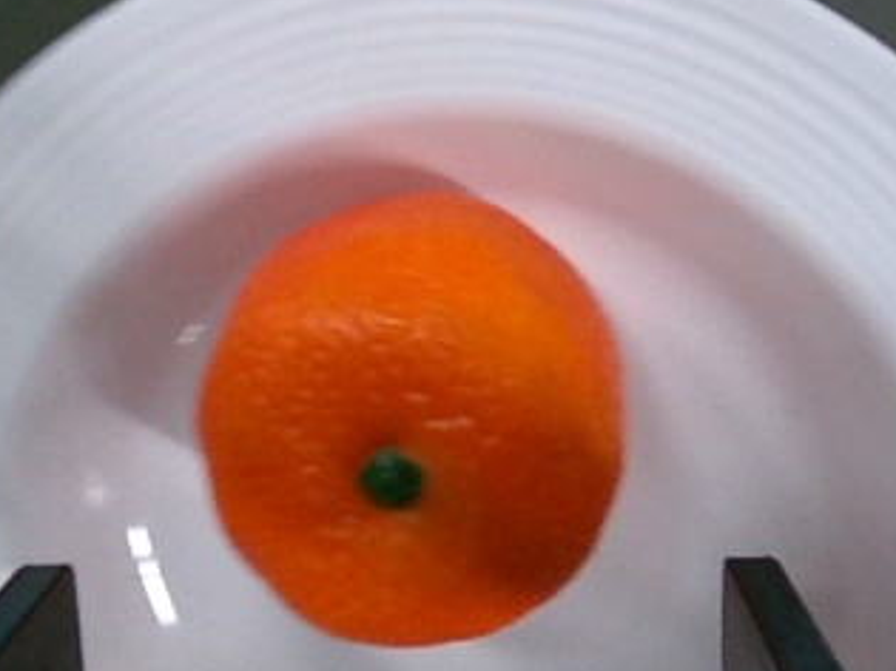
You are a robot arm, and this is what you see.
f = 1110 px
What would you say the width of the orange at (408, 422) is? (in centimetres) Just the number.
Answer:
6.8
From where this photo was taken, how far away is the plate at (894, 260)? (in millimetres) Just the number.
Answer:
185
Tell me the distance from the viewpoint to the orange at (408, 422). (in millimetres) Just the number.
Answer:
163
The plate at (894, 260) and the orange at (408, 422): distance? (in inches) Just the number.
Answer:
3.4
